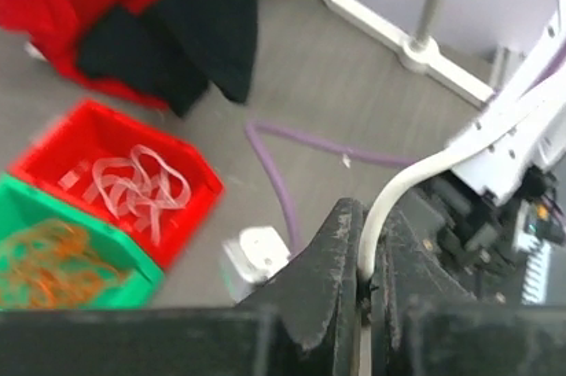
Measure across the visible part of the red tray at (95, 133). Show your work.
True size ≈ 18.6 cm
Opposite edges: (51, 129), (200, 222)
Size in pixels = √((200 - 51)² + (222 - 129)²) = 176 px
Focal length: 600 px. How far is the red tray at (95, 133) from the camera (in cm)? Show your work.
Depth = focal length · true size / size in pixels = 600 · 18.6 / 176 = 63.4 cm
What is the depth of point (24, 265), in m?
0.598
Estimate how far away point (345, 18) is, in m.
0.951
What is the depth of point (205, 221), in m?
0.689
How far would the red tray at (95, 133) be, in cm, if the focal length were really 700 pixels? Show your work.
Depth = focal length · true size / size in pixels = 700 · 18.6 / 176 = 74.0 cm
